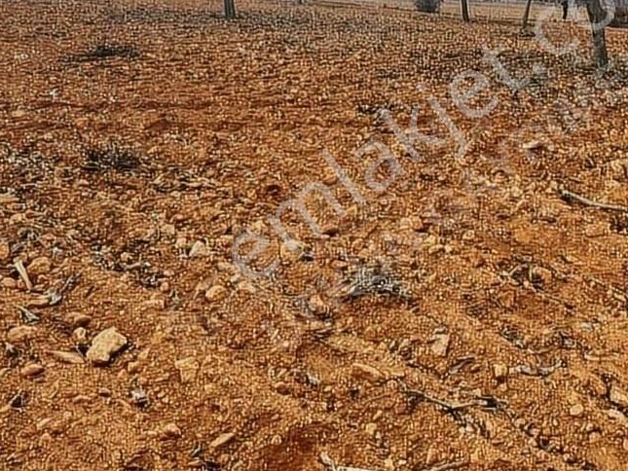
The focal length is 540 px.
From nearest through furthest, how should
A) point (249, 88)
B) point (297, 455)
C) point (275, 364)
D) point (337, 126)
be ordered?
point (297, 455) → point (275, 364) → point (337, 126) → point (249, 88)

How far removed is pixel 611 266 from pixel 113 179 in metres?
3.56

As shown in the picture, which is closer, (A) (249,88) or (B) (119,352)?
(B) (119,352)

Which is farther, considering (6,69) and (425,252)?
(6,69)

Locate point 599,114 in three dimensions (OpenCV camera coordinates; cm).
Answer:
(332, -138, 560)

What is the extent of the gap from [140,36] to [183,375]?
35.6 feet

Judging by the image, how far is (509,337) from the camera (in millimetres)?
2548

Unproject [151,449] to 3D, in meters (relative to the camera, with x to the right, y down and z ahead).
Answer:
(-0.49, 0.69, 2.31)

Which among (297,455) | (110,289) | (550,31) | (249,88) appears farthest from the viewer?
(550,31)

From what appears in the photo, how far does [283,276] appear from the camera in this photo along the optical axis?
325cm

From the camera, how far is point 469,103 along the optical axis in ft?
21.0

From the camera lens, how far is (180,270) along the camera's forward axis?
339 cm

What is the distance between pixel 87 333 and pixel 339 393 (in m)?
1.21

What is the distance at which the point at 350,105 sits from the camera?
632cm

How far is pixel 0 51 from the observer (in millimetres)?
9848

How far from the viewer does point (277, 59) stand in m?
9.12

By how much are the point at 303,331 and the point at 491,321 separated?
90 centimetres

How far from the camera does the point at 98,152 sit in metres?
5.09

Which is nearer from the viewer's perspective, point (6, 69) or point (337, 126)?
point (337, 126)

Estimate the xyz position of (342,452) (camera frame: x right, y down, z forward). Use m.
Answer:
(0.15, 0.73, 2.17)

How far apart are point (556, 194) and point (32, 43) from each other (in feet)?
32.8

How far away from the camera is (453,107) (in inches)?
244

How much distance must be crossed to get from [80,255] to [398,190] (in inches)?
78.9
